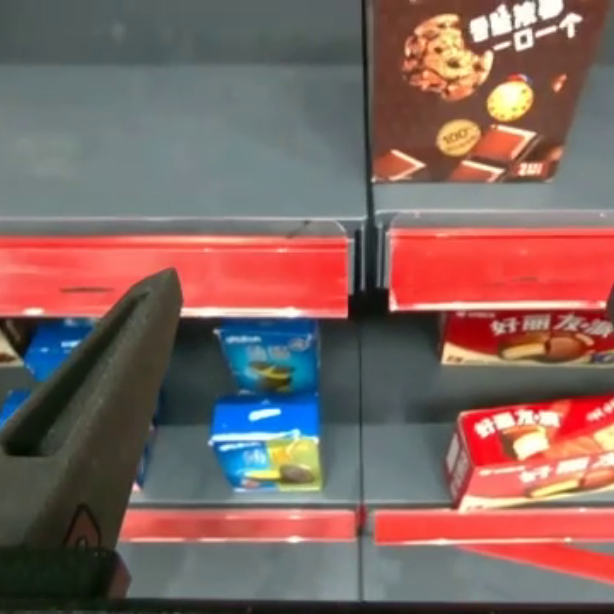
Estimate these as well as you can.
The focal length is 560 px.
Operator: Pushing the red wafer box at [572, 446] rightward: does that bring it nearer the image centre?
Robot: no
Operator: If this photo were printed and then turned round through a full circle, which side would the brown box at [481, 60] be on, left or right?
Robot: right
